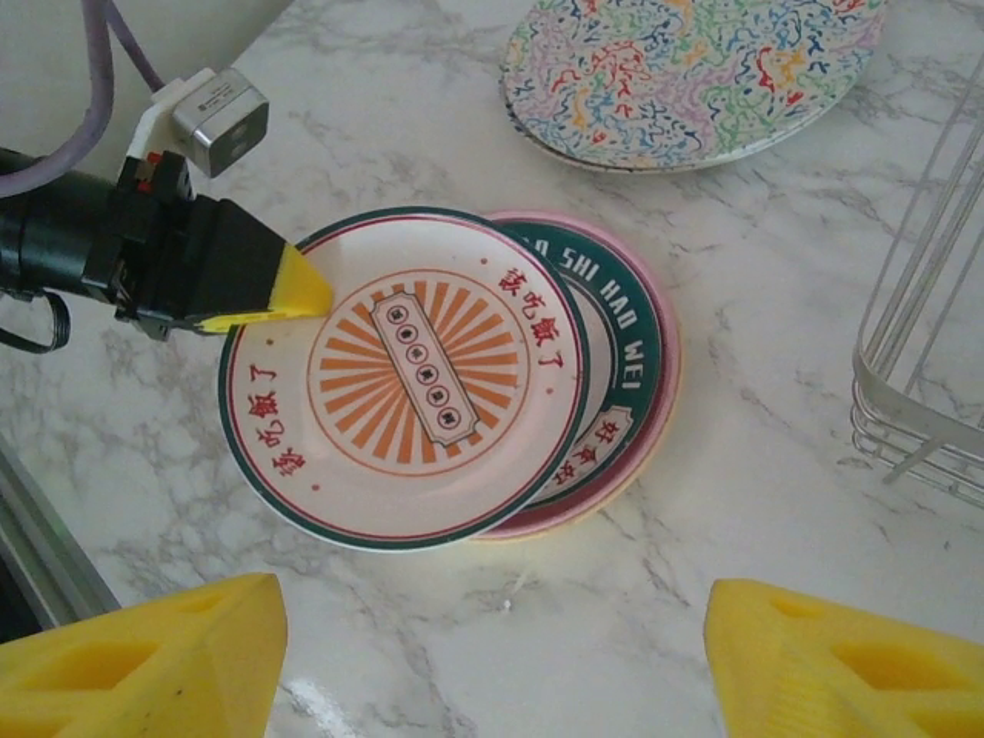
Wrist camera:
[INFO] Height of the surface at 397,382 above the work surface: 7.1 centimetres
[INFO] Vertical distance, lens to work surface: 31.6 centimetres
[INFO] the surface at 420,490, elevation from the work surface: 6.7 centimetres
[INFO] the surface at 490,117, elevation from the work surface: 0.0 centimetres
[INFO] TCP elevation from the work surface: 22.1 centimetres
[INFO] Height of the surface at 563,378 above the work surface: 6.0 centimetres
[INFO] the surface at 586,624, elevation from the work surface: 0.0 centimetres
